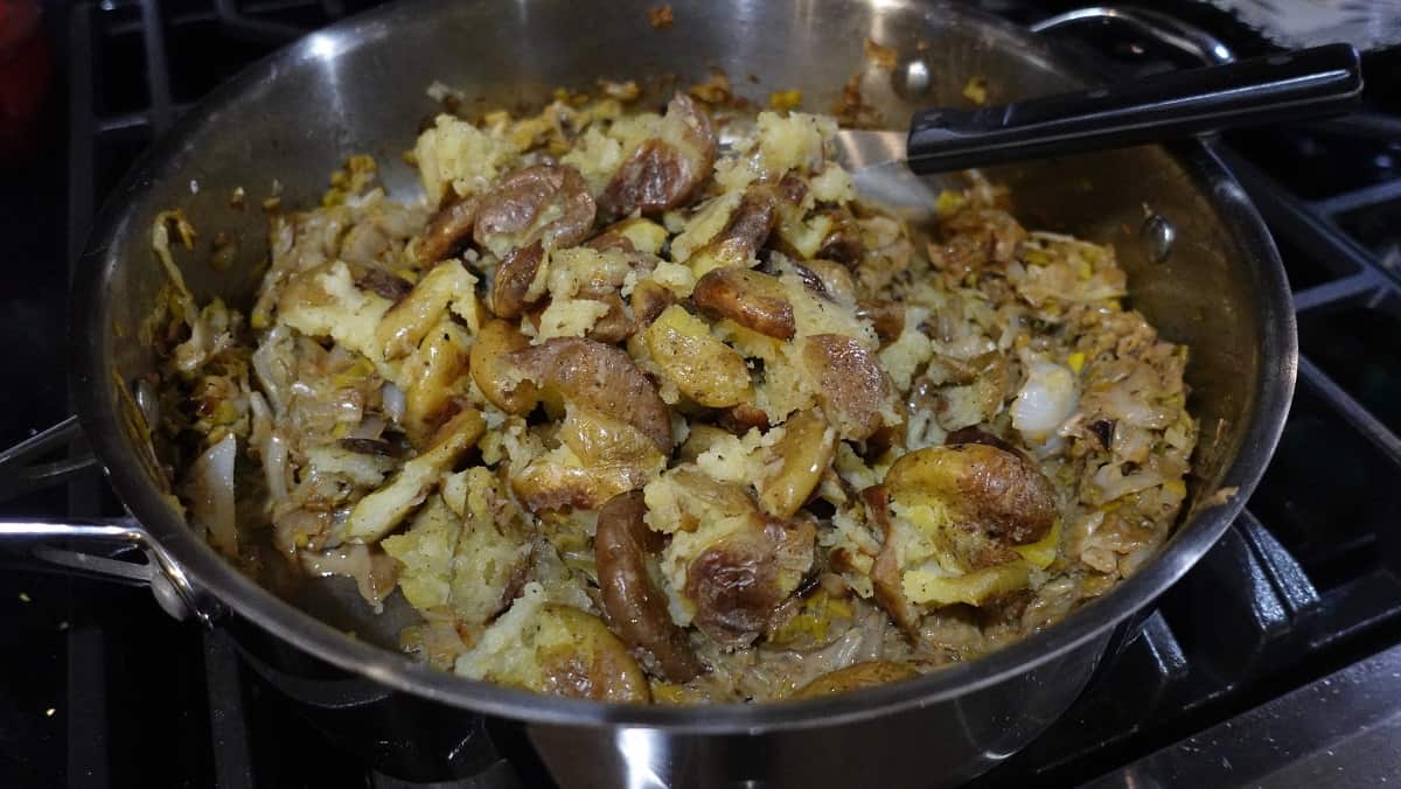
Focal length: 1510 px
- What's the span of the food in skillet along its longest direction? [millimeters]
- around 261 mm
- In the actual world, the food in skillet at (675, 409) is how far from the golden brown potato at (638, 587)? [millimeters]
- around 62 mm
